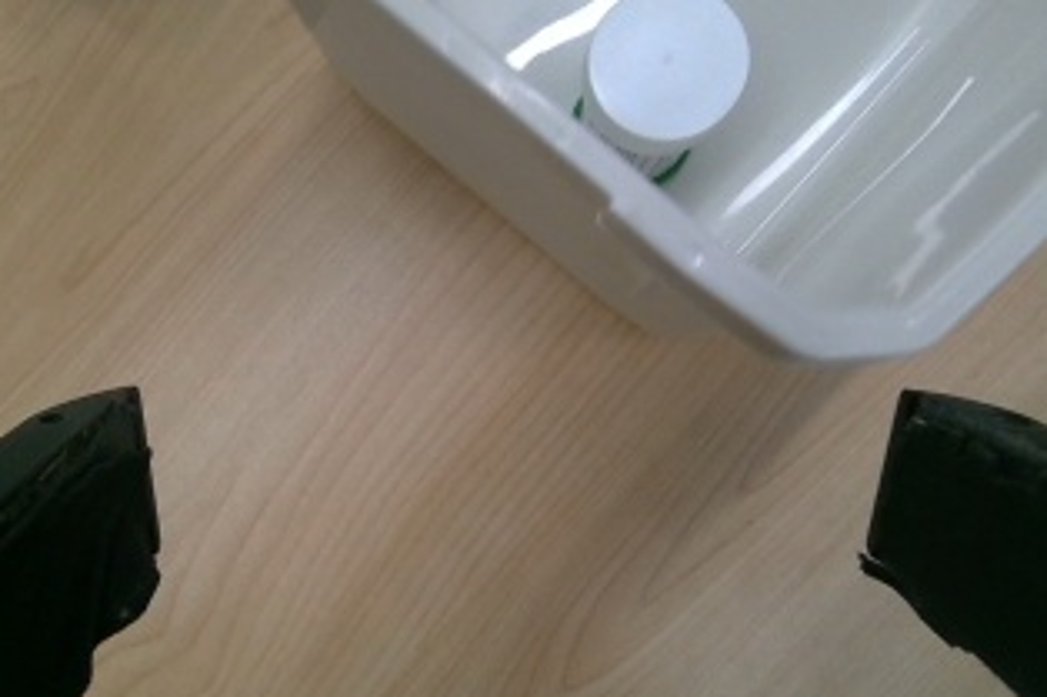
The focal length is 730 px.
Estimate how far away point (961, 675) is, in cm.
23.4
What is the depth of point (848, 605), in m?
0.237
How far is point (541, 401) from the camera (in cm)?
24.4
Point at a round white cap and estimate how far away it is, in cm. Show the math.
Position in the image: (668, 51)
Opposite edges: (588, 76), (745, 76)
Apparent size = 745 - 588 = 157 px
Actual size ≈ 3.9 cm
Distance from the camera = focal length · actual size / apparent size = 730 · 3.9 / 157 = 18.1 cm
